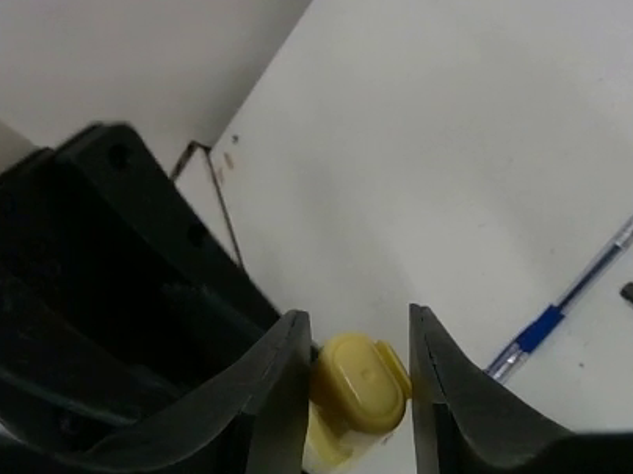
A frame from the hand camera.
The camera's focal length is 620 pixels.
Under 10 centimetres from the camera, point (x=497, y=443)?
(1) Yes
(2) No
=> 1
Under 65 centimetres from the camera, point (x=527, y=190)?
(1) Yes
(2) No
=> 1
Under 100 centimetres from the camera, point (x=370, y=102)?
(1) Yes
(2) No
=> 1
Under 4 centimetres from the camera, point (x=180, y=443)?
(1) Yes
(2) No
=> 2
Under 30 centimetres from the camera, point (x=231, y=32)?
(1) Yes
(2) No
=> 2
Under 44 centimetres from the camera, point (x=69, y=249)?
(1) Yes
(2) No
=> 1
